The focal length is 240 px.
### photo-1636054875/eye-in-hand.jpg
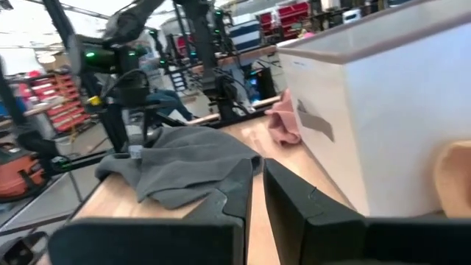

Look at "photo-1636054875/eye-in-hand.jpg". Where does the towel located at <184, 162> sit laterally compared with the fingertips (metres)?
left: 0.117 metres
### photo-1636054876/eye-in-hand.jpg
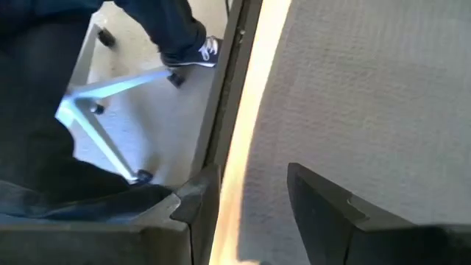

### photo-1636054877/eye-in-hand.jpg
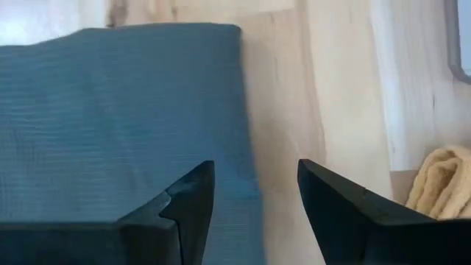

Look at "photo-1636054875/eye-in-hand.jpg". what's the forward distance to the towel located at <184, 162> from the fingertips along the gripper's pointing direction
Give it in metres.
approx. 0.364 metres
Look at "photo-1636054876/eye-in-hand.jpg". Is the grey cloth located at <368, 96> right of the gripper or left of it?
right
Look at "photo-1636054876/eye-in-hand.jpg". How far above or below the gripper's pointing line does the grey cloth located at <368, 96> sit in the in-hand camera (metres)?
up: 0.030 metres
